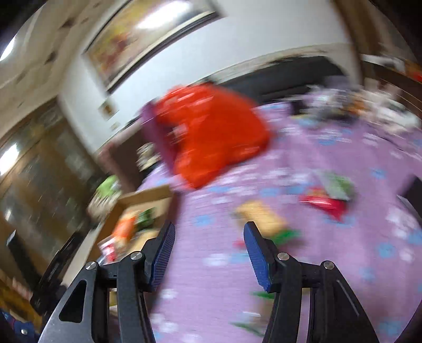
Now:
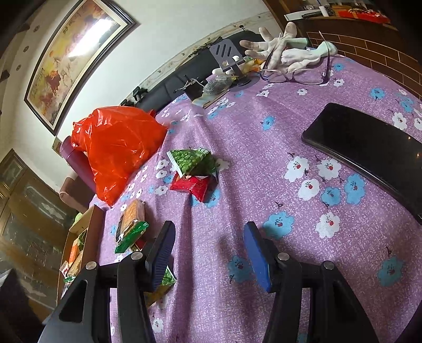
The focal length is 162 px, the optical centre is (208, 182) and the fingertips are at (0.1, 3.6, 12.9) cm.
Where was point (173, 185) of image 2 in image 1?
[308, 198]
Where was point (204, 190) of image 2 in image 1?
[341, 212]
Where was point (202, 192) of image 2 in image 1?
[338, 214]
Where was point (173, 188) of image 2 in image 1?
[307, 201]
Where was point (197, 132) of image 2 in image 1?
[318, 154]
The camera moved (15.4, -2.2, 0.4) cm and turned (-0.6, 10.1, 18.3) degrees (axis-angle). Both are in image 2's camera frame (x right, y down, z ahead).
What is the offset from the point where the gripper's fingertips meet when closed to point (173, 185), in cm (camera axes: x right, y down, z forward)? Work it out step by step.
Same point in image 1: (308, 198)
Lens distortion: too large to triangulate
Estimated depth ~ 21.2 cm
Right of the camera = (x - centre x) * depth / focal length = (173 - 208) * 21.2 / 162 = -4.6 cm
Down from the camera = (y - centre y) * depth / focal length = (185 - 182) * 21.2 / 162 = 0.4 cm
From the fingertips = (right, down, depth) - fingertips = (-4.6, 0.4, 21.2) - (0.1, 3.6, 12.9) = (-4.7, -3.2, 8.3) cm
Between the fingers? no
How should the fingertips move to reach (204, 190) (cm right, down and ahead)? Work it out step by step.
Same point in image 1: (341, 212)
Lens distortion: too large to triangulate
Estimated depth ~ 18.0 cm
Right of the camera = (x - centre x) * depth / focal length = (204 - 208) * 18.0 / 162 = -0.4 cm
Down from the camera = (y - centre y) * depth / focal length = (190 - 182) * 18.0 / 162 = 0.9 cm
From the fingertips = (right, down, depth) - fingertips = (-0.4, 0.9, 18.0) - (0.1, 3.6, 12.9) = (-0.5, -2.7, 5.1) cm
Between the fingers? no
